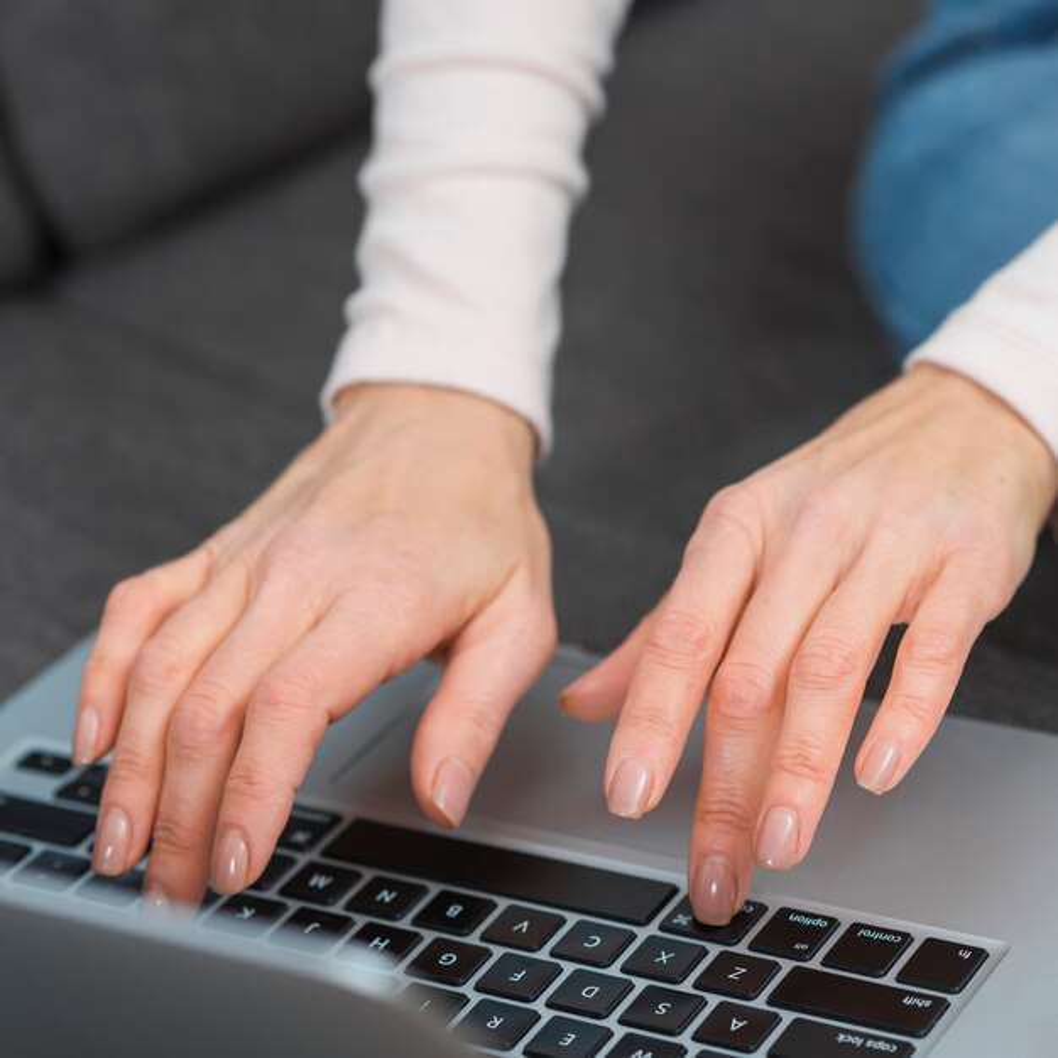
Depth-wise, which is further back, the shift key at (857, 1001) or pixel (631, 457)?
a: the shift key at (857, 1001)
b: pixel (631, 457)
Answer: b
The black key at (502, 871) and the shift key at (857, 1001): distance?
a: 23.0 centimeters
b: 10.9 centimeters
Answer: b
Which one is closer to the lens, pixel (955, 134) or pixel (455, 460), in this image?
a: pixel (955, 134)
b: pixel (455, 460)
Answer: b
Quick check: how far is pixel (631, 457) from pixel (533, 774)?
a: 15.2 centimeters
b: 23.1 centimeters
c: 35.0 centimeters
d: 10.1 centimeters
Answer: b
From this vantage point, how far off is the black key at (502, 871)?
a: 42.8 centimeters
b: 116.6 centimeters
c: 70.6 centimeters
Answer: c
